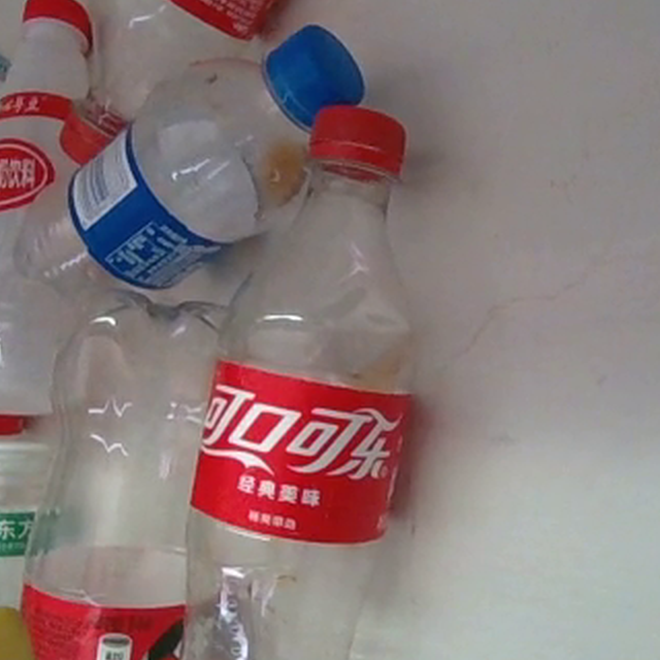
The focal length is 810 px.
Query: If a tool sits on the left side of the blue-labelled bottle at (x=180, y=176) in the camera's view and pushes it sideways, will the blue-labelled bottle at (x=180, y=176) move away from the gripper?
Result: no
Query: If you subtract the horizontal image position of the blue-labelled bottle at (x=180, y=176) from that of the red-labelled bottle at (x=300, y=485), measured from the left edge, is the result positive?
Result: yes
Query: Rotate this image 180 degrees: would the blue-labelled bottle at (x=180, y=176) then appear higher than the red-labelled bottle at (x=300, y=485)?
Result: no
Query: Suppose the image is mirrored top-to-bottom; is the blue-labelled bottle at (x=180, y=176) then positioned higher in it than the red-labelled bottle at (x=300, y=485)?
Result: no
